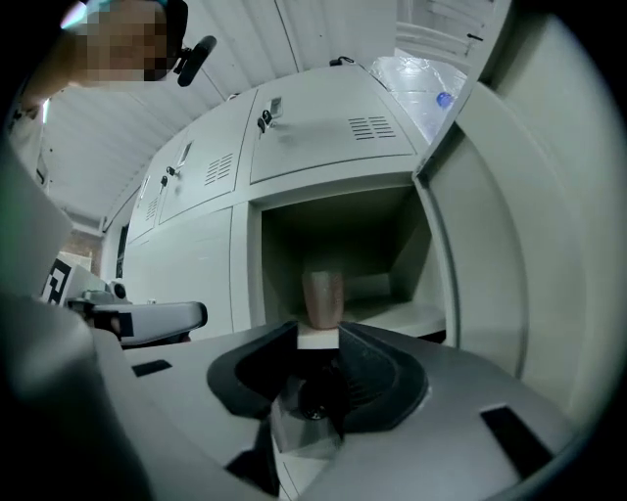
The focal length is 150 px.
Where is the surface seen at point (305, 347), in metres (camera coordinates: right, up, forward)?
(-0.014, -0.147, 0.198)

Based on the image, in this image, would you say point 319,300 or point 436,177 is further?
point 319,300

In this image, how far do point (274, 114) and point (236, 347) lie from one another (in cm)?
38.3

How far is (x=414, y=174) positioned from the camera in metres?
0.164

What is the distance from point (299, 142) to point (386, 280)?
51.1 cm

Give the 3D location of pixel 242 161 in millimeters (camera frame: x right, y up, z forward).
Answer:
(-131, 161, 231)

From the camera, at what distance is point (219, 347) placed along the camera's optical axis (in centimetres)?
5.9

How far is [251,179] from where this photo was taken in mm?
216

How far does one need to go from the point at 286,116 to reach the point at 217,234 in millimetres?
264

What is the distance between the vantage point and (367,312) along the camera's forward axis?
30.6 centimetres

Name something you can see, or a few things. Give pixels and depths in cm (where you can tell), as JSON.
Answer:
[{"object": "door", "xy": [490, 265]}, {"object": "cup", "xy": [323, 296], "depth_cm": 23.9}, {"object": "open locker", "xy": [392, 240], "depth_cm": 43.3}]

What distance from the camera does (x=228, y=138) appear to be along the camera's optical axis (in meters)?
0.261

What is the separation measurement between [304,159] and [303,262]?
1.410 ft

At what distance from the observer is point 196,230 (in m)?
0.220

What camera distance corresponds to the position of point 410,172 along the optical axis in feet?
0.561

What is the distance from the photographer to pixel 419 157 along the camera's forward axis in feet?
0.558

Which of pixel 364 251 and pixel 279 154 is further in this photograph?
pixel 364 251

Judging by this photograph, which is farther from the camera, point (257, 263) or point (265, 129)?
point (265, 129)
